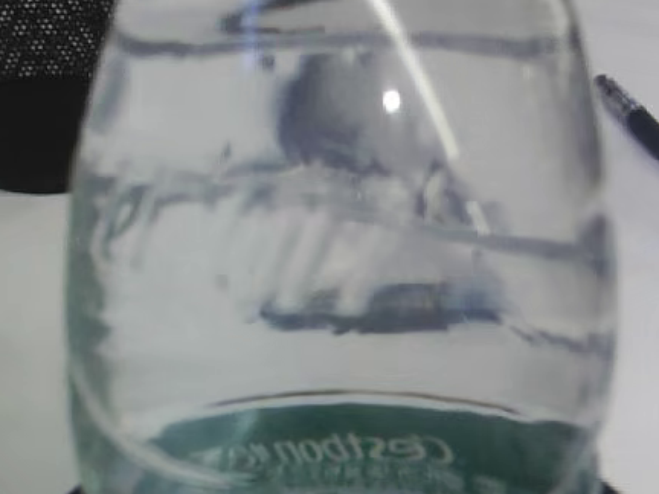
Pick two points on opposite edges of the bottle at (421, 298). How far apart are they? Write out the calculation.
Real size ≈ 18.2 cm
Edge pixels: (67, 298), (613, 298)
Size in the image = 613 - 67 = 546 px
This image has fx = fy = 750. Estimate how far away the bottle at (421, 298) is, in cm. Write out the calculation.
Distance = focal length * real size / size in the image = 750 * 18.2 / 546 = 25.0 cm
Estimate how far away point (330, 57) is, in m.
0.381
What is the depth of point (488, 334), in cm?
24.5
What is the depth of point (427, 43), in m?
0.405
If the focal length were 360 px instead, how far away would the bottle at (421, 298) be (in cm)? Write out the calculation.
Distance = focal length * real size / size in the image = 360 * 18.2 / 546 = 12.0 cm
